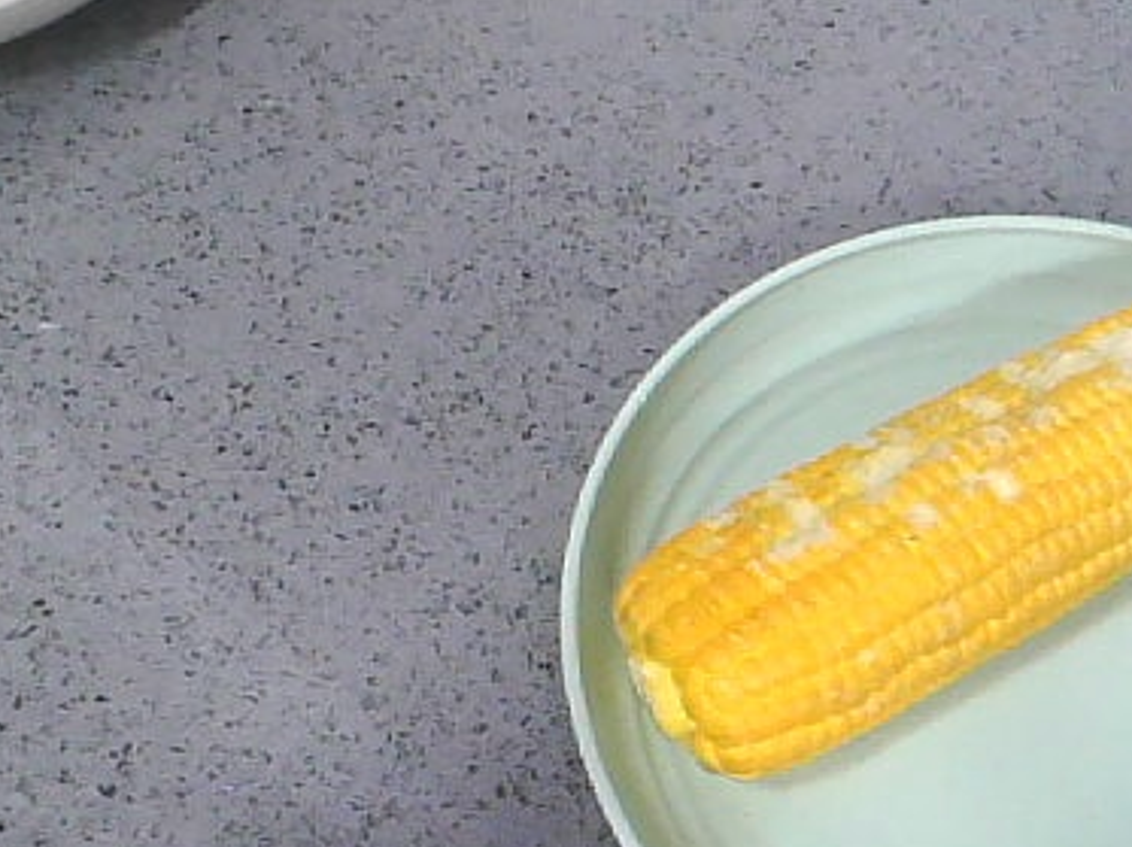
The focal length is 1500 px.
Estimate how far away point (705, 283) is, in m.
0.35
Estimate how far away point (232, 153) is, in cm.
36.0
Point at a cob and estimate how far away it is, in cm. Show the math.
Pixel: (899, 560)
Edge pixels: (973, 380), (1094, 594)
Size in the image = sqrt((1094 - 973)^2 + (594 - 380)^2) = 246 px
Physical size: about 4.7 cm
Distance from the camera = focal length * physical size / size in the image = 1500 * 4.7 / 246 = 28.7 cm
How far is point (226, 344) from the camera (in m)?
0.34
